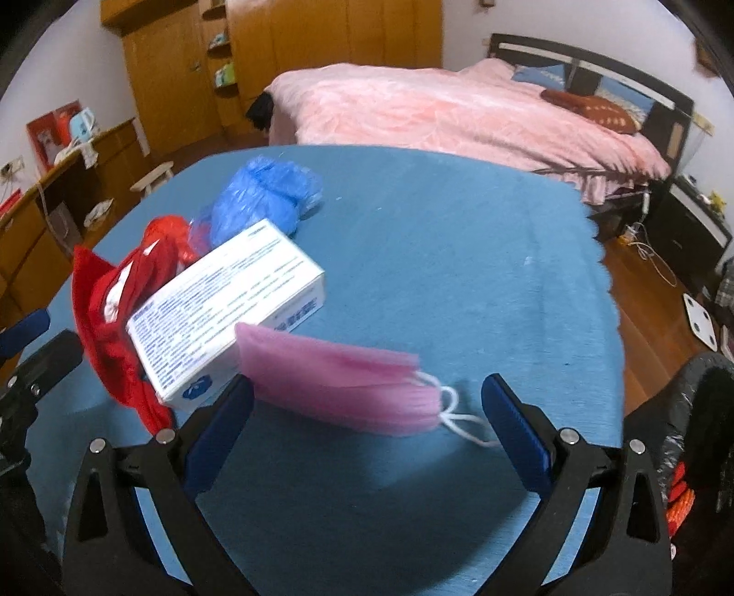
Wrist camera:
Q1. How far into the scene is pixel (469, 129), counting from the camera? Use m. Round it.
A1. Approximately 0.47 m.

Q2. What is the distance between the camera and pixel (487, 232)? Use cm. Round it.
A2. Approximately 20 cm.

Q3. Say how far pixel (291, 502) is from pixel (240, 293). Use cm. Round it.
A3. Approximately 10 cm.

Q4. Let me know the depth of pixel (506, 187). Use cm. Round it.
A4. Approximately 26 cm.

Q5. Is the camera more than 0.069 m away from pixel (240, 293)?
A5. Yes.

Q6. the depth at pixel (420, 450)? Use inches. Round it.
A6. Approximately 4 in.

